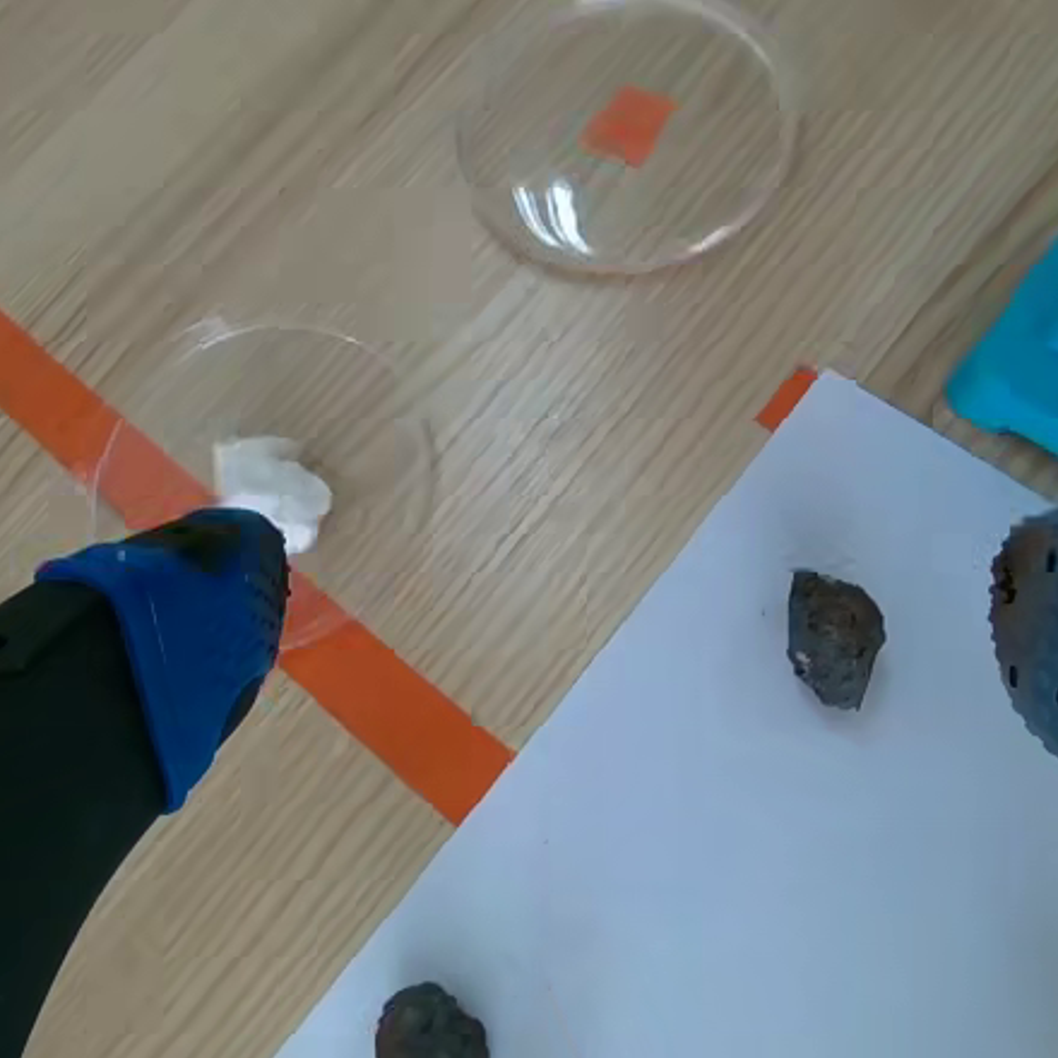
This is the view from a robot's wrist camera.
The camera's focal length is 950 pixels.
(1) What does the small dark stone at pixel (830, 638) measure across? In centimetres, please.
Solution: 1.8
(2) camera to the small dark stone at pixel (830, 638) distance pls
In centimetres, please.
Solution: 18.7
